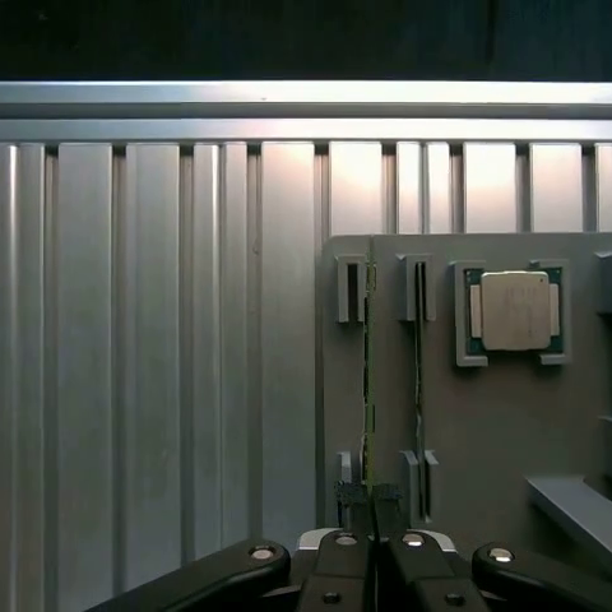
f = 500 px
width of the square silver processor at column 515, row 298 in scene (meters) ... 0.038
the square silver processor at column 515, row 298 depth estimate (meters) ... 0.275
